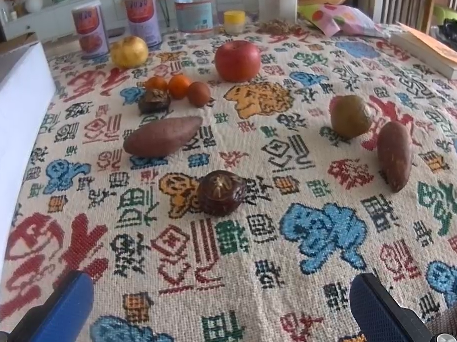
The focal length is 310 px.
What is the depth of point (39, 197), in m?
0.288
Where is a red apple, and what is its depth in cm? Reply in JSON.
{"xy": [236, 58], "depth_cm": 39.6}
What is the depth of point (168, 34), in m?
0.629
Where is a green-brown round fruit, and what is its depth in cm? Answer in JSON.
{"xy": [350, 119], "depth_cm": 30.0}
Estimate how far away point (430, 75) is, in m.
0.454
